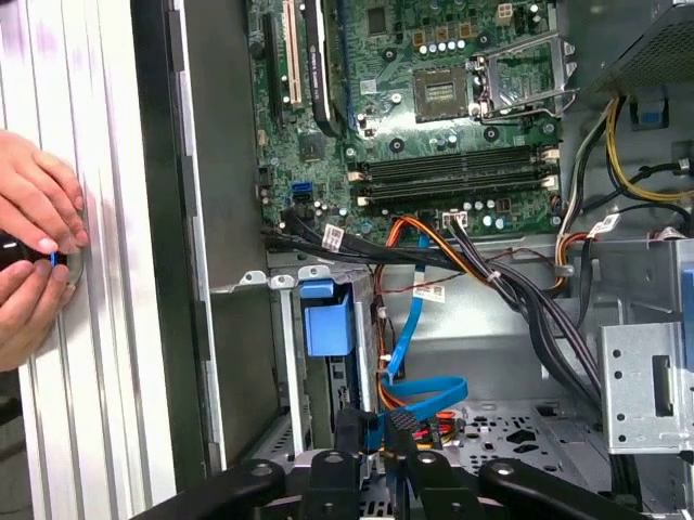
**Report the depth value at pixel (660,504). Use inches.**
8.7 inches

**Report the depth value at pixel (85,64). Use inches.**
16.8 inches

**Report the depth value at pixel (553,238). Use inches.**
13.6 inches

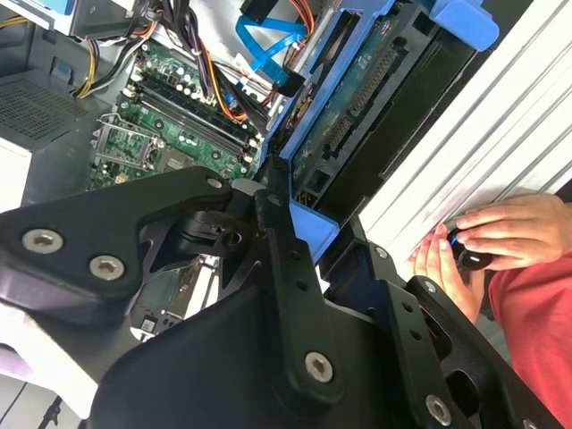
**Report the depth value at pixel (555,248). Use inches.**
16.7 inches

**Report the depth value at pixel (450,46). Use inches.**
3.9 inches

**Report the depth value at pixel (43,63). Use inches.**
15.7 inches

